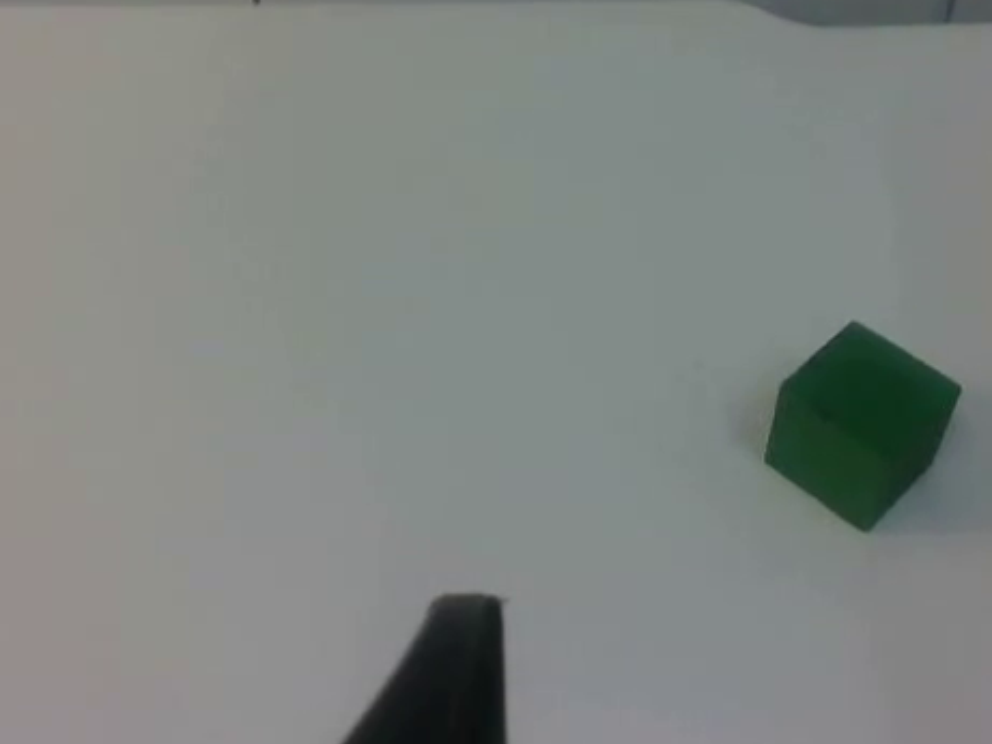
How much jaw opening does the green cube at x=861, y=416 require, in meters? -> Roughly 0.066m
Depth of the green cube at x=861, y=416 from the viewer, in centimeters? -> Roughly 49.3cm
